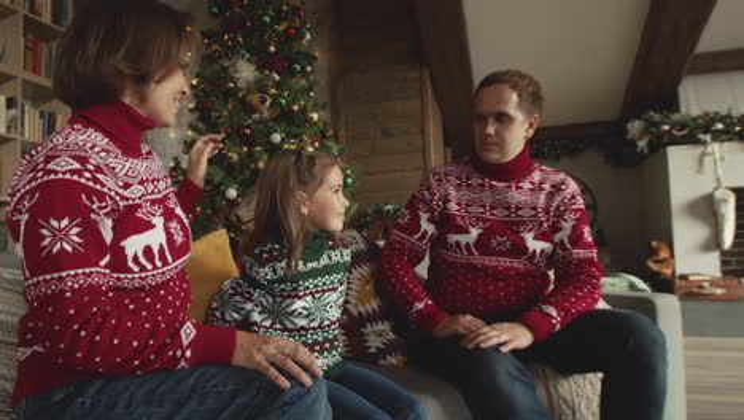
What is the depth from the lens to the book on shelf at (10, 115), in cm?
287.5
